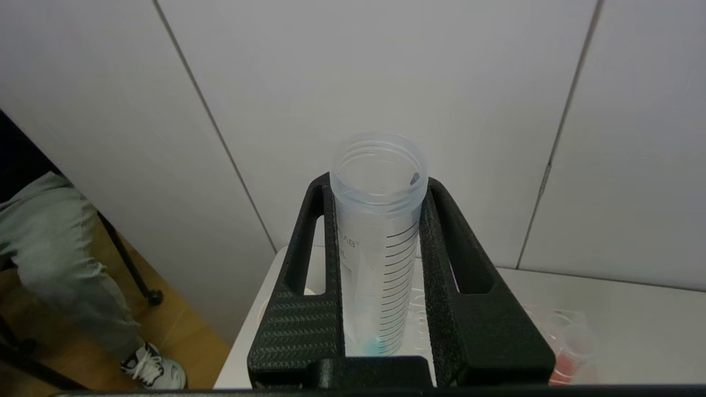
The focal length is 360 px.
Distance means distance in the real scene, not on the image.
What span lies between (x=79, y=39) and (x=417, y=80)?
402 millimetres

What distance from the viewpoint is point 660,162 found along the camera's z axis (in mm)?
359

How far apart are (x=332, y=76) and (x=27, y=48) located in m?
0.408

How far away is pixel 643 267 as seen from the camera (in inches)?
18.88

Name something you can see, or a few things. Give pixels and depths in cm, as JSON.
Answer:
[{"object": "near-empty tube", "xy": [378, 242], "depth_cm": 11.9}]

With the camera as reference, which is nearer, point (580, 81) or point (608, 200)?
point (580, 81)

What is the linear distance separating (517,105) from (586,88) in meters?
0.059

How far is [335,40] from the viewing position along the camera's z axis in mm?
344

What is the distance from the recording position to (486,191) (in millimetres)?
443

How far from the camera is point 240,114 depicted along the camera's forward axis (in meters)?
0.448

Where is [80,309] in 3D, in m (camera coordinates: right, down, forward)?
(-0.784, 0.331, 1.025)

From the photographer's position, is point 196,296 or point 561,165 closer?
point 561,165

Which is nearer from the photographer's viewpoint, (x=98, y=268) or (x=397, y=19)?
(x=397, y=19)

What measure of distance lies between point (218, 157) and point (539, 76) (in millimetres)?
421

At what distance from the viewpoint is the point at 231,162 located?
0.525 m

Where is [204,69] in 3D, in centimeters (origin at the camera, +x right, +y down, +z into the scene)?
(-16.7, -14.6, 40.8)

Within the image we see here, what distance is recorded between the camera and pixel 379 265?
0.127 metres

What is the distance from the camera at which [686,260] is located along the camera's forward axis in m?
0.451
